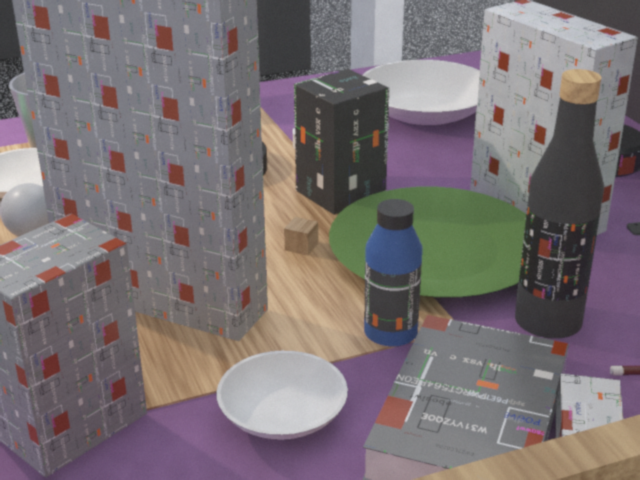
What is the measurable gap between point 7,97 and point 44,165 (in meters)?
2.364

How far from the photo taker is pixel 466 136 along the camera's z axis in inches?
48.65

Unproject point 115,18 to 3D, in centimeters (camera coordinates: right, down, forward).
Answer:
(-15.5, -16.8, 76.3)

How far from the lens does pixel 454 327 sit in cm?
83.6

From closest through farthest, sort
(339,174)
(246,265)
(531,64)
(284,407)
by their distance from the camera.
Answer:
(284,407) → (246,265) → (531,64) → (339,174)

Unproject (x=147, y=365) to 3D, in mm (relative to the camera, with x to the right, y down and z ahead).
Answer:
(-145, 105, 842)

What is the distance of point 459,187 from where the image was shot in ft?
3.674

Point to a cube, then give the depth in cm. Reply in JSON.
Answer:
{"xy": [301, 236], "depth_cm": 98.3}

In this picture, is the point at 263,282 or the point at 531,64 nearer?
the point at 263,282

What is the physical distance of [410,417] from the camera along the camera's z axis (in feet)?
2.423

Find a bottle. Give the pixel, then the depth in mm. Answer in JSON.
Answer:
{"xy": [562, 216], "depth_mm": 814}

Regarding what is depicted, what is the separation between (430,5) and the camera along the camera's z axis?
385.7 cm

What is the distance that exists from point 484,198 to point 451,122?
23.6 centimetres

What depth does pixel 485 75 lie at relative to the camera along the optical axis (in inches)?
40.52

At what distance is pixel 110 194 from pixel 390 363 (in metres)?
0.277

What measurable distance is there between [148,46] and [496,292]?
396 millimetres

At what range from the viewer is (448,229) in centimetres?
102.7

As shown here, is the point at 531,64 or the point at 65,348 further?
the point at 531,64

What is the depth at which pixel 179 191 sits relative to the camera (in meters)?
0.817
